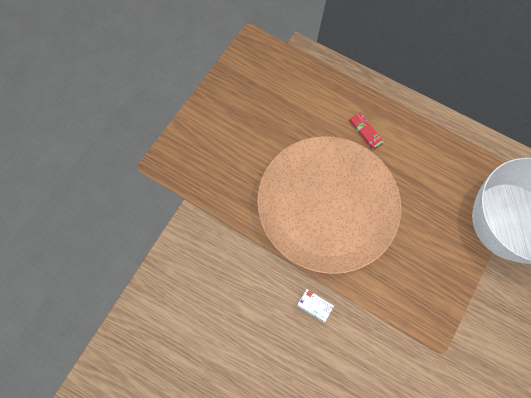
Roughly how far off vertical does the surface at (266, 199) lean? 59 deg
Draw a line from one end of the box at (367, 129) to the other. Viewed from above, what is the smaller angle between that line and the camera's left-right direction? 56 deg
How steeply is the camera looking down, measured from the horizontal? 71 deg
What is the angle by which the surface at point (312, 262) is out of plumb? 58 deg
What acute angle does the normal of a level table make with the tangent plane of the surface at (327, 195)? 90 deg
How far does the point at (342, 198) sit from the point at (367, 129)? 14.5 cm
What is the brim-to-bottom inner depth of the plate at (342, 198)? 2.1 cm
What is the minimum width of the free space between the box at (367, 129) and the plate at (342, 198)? 1.7 cm
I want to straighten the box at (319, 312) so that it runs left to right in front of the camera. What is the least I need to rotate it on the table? 32 deg
